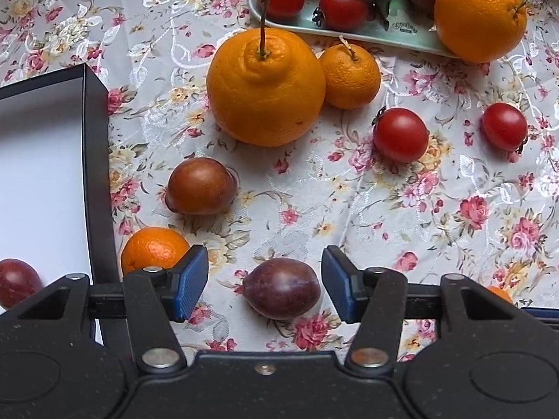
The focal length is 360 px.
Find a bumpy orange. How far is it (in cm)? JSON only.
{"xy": [269, 99], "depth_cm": 17.1}
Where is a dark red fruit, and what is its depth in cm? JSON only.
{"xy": [280, 288], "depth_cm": 17.6}
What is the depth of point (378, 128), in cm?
20.8
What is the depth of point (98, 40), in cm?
24.2
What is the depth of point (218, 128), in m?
0.224
